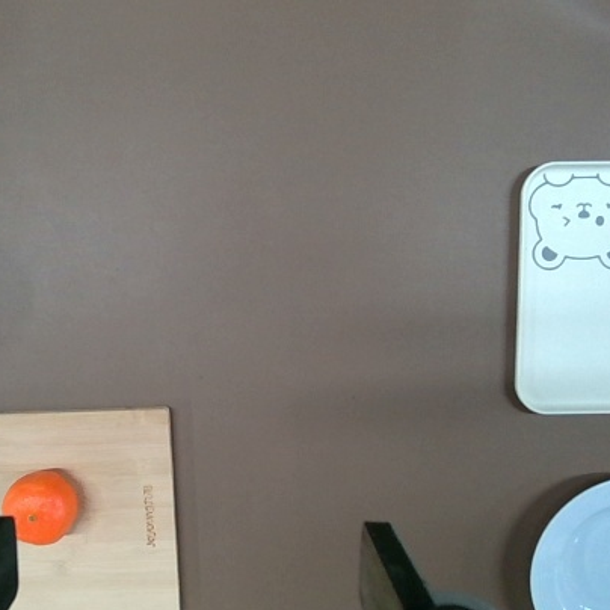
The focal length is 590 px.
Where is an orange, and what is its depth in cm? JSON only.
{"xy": [43, 503], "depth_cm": 58.4}
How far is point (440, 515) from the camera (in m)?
0.65
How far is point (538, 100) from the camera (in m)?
0.60
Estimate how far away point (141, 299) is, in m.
0.63
